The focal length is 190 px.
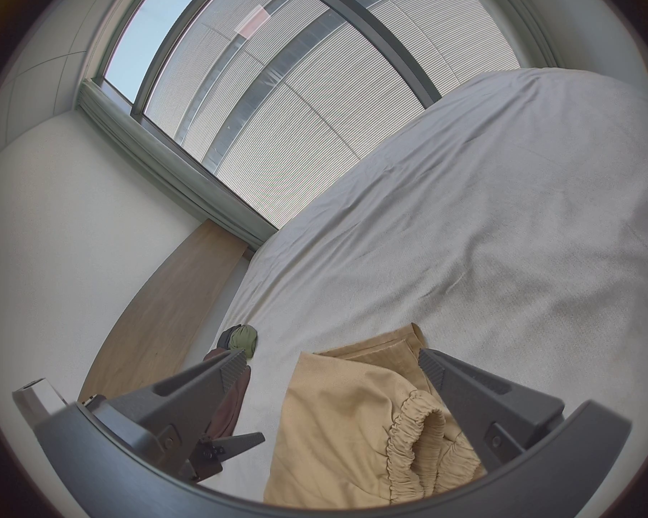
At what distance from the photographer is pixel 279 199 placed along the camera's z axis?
130.6cm

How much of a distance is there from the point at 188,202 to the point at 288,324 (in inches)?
52.47

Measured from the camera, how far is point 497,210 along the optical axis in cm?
19.2

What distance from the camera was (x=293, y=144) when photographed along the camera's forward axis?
1.07 meters

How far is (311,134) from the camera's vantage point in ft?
3.37

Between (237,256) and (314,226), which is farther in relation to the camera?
(237,256)

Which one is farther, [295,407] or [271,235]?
[271,235]

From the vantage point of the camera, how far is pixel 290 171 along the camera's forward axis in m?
1.18

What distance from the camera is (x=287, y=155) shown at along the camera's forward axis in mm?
1119

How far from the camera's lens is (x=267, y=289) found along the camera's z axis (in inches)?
25.74

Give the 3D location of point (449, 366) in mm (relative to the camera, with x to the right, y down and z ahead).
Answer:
(53, 46, 63)

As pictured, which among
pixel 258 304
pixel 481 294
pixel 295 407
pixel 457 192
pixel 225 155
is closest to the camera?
pixel 481 294

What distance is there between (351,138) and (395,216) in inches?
36.55

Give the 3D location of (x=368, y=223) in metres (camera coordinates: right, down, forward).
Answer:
(0.106, -0.085, 0.437)

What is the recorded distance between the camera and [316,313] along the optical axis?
375 millimetres

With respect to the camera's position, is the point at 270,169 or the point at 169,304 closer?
the point at 169,304

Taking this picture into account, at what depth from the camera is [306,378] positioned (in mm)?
239

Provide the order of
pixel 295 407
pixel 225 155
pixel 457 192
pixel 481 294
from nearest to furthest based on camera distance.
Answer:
pixel 481 294
pixel 295 407
pixel 457 192
pixel 225 155

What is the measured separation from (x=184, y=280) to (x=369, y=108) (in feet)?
4.94

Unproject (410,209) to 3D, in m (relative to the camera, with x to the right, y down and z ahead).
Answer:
(0.175, -0.100, 0.348)

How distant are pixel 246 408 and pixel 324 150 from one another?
128.9 cm

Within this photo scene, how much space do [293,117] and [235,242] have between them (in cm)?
97.7

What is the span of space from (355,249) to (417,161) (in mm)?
316
